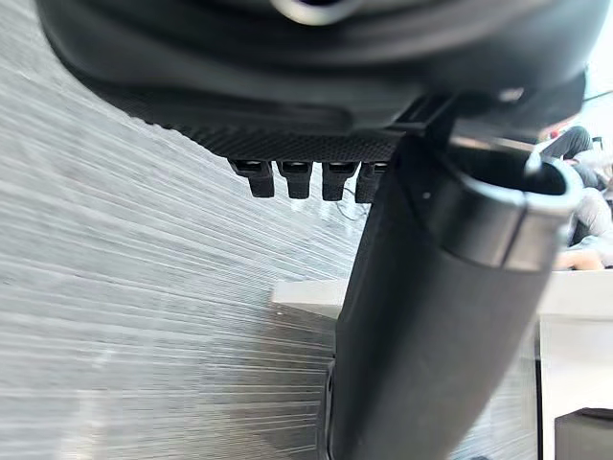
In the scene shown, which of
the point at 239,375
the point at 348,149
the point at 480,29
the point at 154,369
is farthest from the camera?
the point at 239,375

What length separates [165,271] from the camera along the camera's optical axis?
1.982ft

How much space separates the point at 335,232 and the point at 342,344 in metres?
0.931

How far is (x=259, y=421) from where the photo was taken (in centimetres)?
72.5

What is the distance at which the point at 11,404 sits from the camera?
426mm

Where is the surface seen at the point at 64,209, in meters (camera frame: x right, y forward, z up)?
(-0.452, 0.498, 0.060)

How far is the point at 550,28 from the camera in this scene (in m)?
0.037

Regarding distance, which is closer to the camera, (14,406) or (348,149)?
(348,149)

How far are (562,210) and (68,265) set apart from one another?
0.661m

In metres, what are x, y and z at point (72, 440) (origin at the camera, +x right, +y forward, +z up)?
(-0.426, 0.475, -0.335)

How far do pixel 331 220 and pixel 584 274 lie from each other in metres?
0.707

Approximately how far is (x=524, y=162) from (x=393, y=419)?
5.2cm

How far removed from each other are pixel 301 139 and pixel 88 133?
0.656m

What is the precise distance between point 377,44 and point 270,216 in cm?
78.6

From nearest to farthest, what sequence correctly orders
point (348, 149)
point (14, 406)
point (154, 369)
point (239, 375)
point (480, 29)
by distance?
point (480, 29) → point (348, 149) → point (14, 406) → point (154, 369) → point (239, 375)

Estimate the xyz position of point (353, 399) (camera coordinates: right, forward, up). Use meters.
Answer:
(0.007, 0.060, -0.033)

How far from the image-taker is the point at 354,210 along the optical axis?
1.080 meters

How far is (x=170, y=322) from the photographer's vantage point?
60.3cm

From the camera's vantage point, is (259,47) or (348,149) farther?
(348,149)

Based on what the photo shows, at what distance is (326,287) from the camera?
647 mm

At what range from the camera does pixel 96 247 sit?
1.723 feet

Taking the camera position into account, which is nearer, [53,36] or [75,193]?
[53,36]

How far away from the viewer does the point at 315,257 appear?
91.3 centimetres
